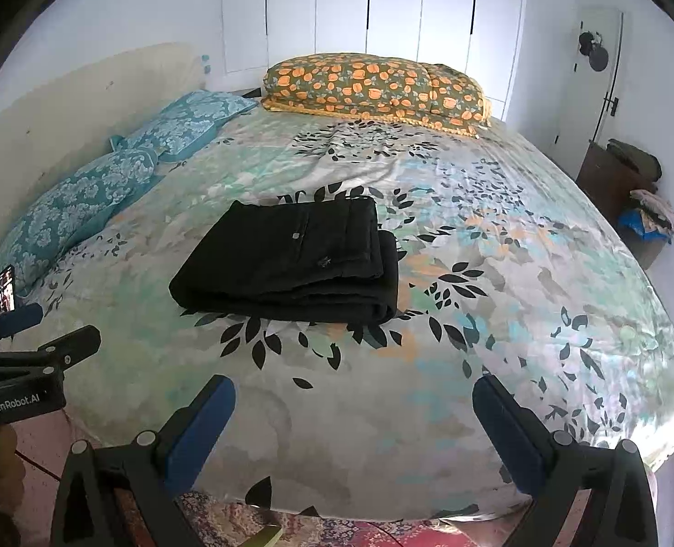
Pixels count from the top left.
- Report the point-to-point distance between the bed at column 508, row 302 and the orange-flowered pillow at column 375, row 92. (Unit: inches)
= 37.0
- Distance of the surface at column 483, row 282 relative to the surface at column 178, row 332? (Unit: inches)
= 18.3
- How far is it from the surface at column 235, row 185 over to the surface at column 474, row 270? (Unit: inches)
= 22.8
- Distance between the surface at column 450, row 118 and the surface at column 482, row 315 please
(Unit: inches)
= 36.5
- distance from camera to the orange-flowered pillow at column 375, row 92? (Unit: inches)
= 36.4
- What's the depth to the bed at column 508, row 302? (Unit: inches)
= 14.6
- What depth does the camera see the surface at column 483, row 282 at? (Unit: inches)
= 15.9
